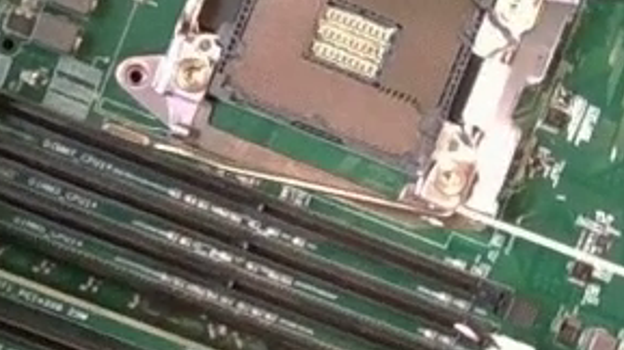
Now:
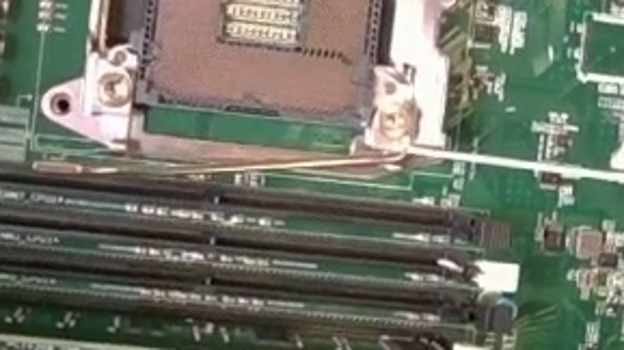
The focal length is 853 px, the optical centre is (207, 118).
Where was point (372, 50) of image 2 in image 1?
[446, 105]
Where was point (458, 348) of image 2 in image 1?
out of view
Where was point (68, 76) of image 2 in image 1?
[149, 50]
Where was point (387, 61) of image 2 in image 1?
[457, 119]
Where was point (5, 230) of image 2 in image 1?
[48, 181]
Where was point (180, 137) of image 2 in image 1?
[240, 138]
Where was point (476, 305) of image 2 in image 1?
out of view
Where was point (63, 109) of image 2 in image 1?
[135, 80]
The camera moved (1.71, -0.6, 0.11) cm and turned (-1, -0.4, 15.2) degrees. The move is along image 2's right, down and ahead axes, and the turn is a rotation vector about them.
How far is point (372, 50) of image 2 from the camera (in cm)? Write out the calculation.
Same point in image 1: (446, 105)
Lens distortion: small
Corrected for the turn = (446, 105) rotated by (1, 0.4, -15.2) degrees = (439, 27)
Parallax in x = 439 - 372 = 67 px
Pixels from centre = 439 - 207 = 232 px
Depth = (focal length * move right - pixels from centre * move ahead) / parallax = (853 * 1.71 - 232 * 0.11) / 67 = (1458.63 - 25.52) / 67 = 1433.11 / 67 = 21.4 cm
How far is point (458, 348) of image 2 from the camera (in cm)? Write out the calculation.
Same point in image 1: out of view, so can't triangulate
Depth by eye: about 20.3 cm
